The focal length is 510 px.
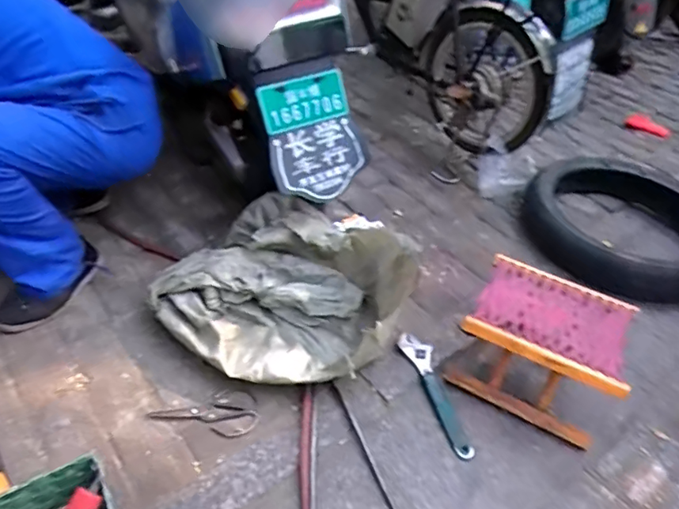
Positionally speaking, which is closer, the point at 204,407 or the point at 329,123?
the point at 204,407

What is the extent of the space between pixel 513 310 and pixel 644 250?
2.921 ft

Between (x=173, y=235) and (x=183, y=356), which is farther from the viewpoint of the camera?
(x=173, y=235)

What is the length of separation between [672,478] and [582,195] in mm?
989

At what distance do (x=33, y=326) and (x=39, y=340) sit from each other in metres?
0.038

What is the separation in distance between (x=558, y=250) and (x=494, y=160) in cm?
35.8

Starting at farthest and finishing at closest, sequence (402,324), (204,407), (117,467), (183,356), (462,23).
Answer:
(462,23) → (402,324) → (183,356) → (204,407) → (117,467)

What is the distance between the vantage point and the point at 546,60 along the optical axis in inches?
54.54

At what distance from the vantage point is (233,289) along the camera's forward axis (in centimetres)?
109.8

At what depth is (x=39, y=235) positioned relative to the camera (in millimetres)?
1028

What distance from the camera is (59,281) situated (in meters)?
1.110

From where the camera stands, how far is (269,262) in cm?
116.7

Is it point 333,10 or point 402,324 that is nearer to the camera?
point 333,10

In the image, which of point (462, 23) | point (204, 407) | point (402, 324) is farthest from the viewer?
point (462, 23)

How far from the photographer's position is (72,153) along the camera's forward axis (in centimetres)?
100.1

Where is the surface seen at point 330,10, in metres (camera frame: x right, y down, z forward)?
(-0.020, -0.527, 1.109)

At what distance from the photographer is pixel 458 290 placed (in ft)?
4.268

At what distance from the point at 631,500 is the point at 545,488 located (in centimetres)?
14.9

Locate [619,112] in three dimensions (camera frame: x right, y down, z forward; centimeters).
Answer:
(124.3, -63.1, 228.3)

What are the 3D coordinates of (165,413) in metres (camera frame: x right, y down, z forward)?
(-0.330, 0.303, 0.975)

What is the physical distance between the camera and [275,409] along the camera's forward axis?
3.282ft

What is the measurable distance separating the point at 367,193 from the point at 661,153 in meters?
1.309

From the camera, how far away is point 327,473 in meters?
0.915
